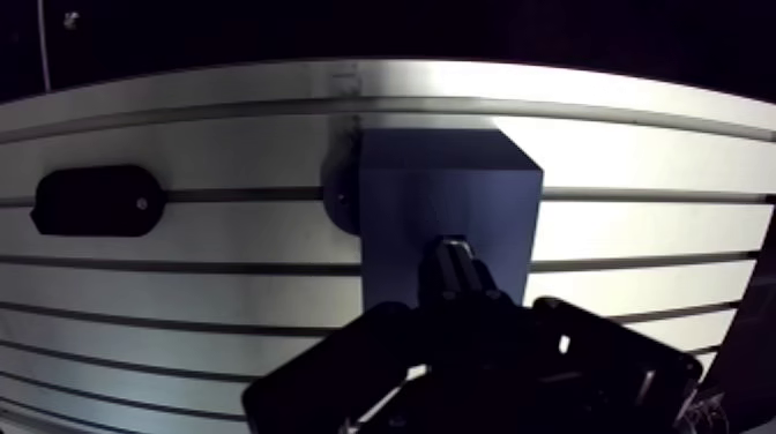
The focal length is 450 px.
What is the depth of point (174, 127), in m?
0.23
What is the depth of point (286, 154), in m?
0.24
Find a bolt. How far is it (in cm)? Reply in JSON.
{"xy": [450, 259], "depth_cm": 16.3}
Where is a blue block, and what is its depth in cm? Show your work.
Pixel: (404, 189)
Opposite edges: (359, 218), (536, 218)
Apparent span = 536 - 359 = 177 px
Physical span ~ 7.3 cm
Depth = focal length * physical span / apparent span = 450 * 7.3 / 177 = 18.6 cm
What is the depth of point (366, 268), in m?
0.19
